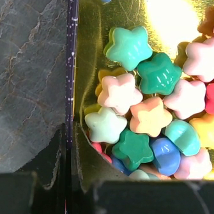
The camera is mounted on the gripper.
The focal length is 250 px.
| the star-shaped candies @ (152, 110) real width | 23 mm. |
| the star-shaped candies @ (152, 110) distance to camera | 137 mm. |
